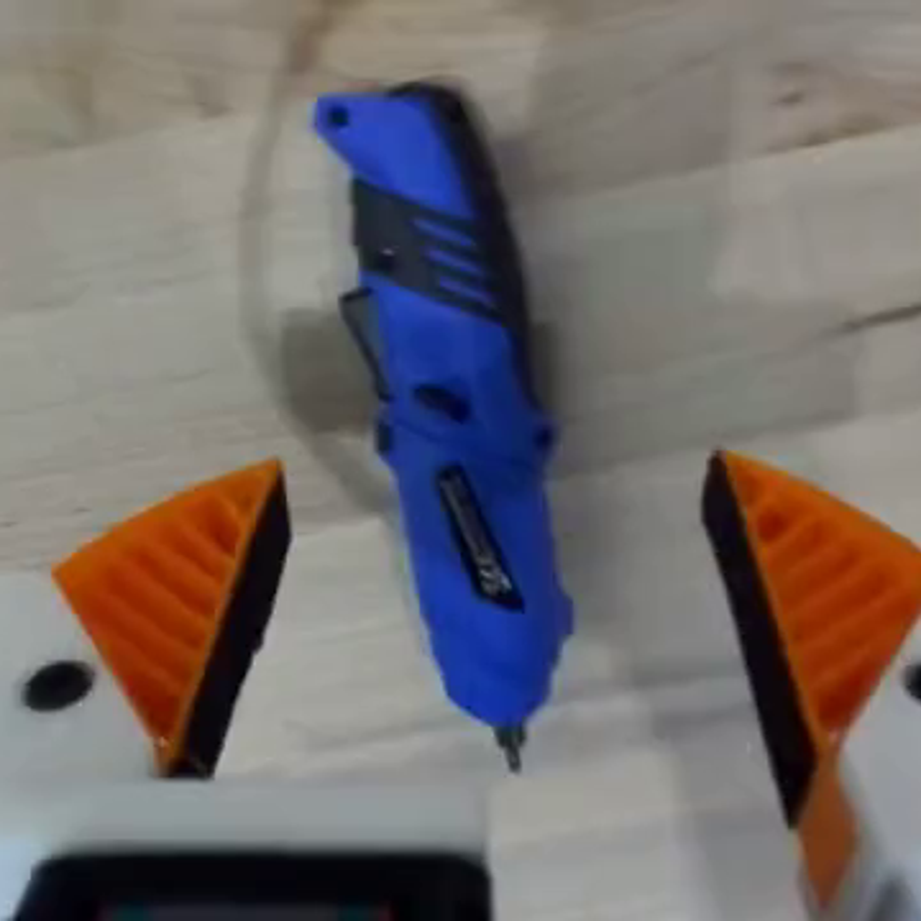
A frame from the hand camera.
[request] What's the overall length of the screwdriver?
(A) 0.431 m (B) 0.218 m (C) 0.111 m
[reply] (B)
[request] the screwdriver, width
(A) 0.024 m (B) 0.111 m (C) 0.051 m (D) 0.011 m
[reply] (C)
